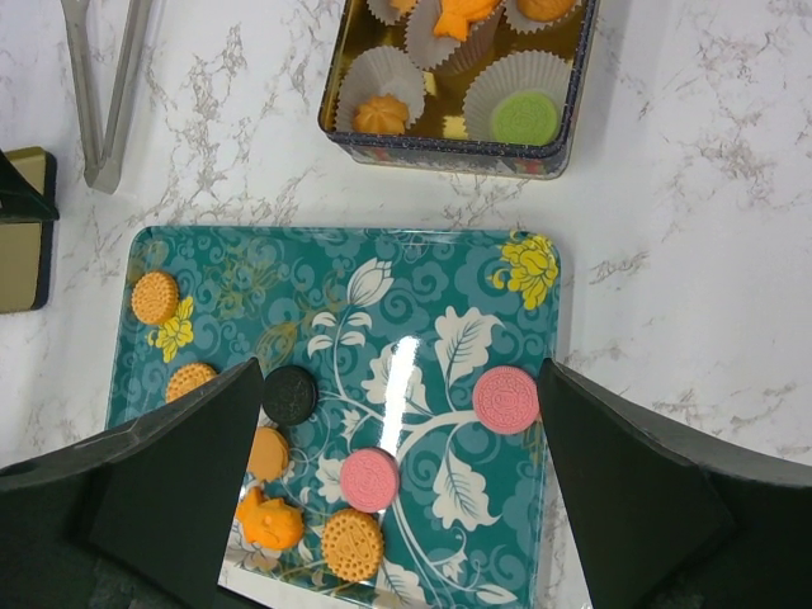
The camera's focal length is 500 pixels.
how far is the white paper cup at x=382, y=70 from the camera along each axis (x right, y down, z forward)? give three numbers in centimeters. (-1.6, -18.0, 37.8)
